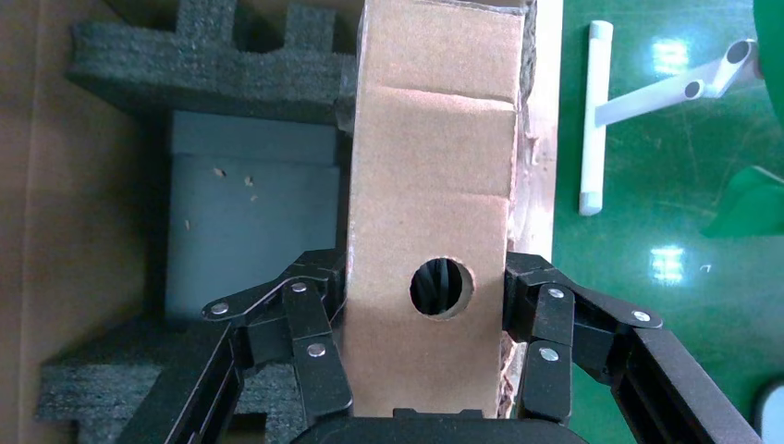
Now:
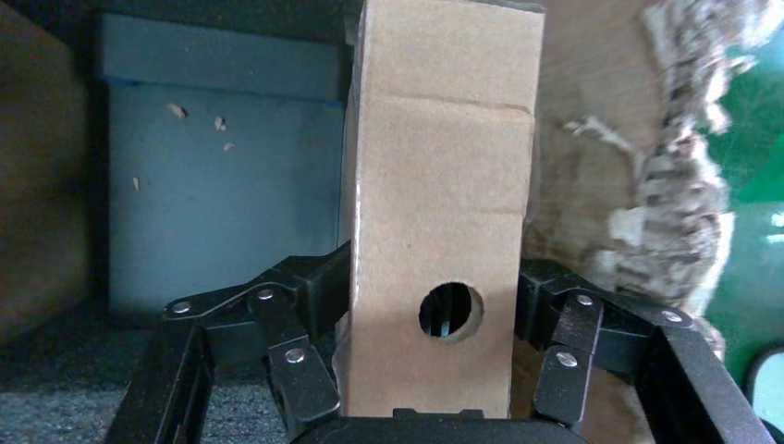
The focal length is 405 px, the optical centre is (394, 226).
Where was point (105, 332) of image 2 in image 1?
[161, 333]
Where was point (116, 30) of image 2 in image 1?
[181, 121]
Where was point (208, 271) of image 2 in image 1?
[236, 290]
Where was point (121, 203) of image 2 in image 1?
[176, 239]
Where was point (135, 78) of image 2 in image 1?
[191, 151]
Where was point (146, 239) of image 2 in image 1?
[192, 265]
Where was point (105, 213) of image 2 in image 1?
[165, 246]
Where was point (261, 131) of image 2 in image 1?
[278, 187]
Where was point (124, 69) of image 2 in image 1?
[184, 146]
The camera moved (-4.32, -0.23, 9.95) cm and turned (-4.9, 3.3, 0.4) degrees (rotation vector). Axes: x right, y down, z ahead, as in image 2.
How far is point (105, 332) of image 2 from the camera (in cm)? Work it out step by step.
Same point in image 1: (161, 333)
Lens distortion: small
Without the rotation = (161, 333) rotated by (4.9, -3.3, -0.4) degrees = (134, 301)
Parallax in y = 301 - 332 = -31 px
Pixels from centre = 301 - 226 = 75 px
Depth = (focal length × move down - pixels from centre × move ahead) / parallax = (405 × (-0.23) - 75 × 9.95) / (-31) = (-93.15 - 746.25) / (-31) = -839.4 / (-31) = 27.1 cm
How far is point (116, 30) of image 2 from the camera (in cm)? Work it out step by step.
Same point in image 1: (181, 121)
Lens distortion: small
Without the rotation = (181, 121) rotated by (4.9, -3.3, -0.4) degrees = (143, 81)
Parallax in y = 81 - 30 = 51 px
Pixels from centre = 81 - 226 = -145 px
Depth = (focal length × move down - pixels from centre × move ahead) / parallax = (405 × (-0.23) - (-145) × 9.95) / 51 = (-93.15 - (-1442.75)) / 51 = 1349.6 / 51 = 26.5 cm
